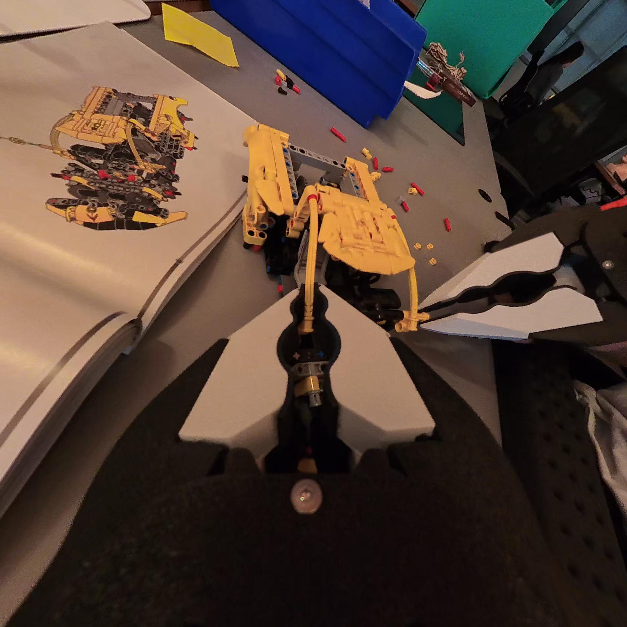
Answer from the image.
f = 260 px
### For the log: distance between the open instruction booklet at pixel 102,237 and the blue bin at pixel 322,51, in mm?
Just about 394 mm.

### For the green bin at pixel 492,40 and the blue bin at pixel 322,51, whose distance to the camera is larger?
The green bin, I'd say.

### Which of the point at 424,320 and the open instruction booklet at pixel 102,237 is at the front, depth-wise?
The open instruction booklet at pixel 102,237 is nearer.

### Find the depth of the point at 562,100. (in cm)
100.9 cm, roughly.

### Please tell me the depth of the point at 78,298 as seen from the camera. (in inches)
It's 4.4 in away.

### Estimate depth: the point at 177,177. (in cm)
About 19.6 cm from the camera.

